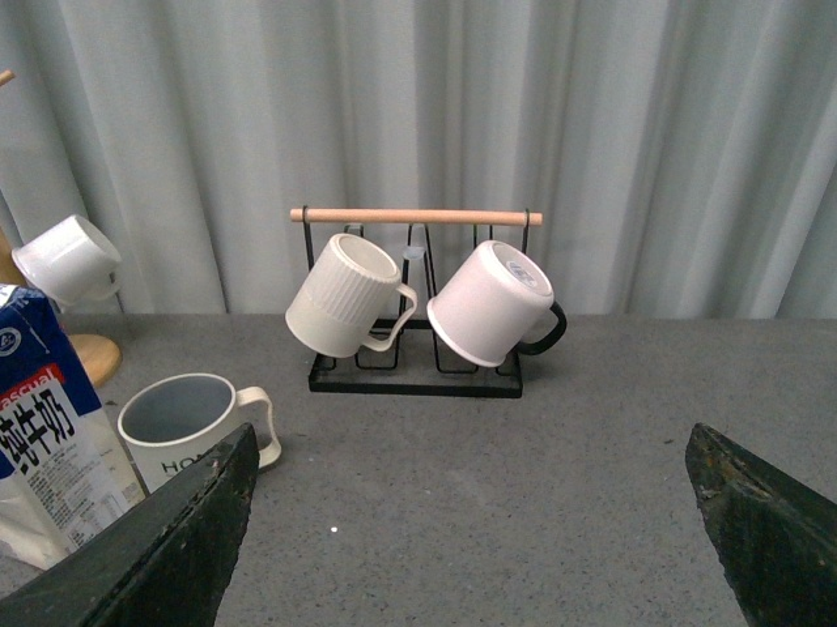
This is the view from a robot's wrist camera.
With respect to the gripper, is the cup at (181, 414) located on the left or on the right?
left
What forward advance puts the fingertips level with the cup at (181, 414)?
25.5cm
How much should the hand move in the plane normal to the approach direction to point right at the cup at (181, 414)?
left: 20.6cm, down: 21.3cm
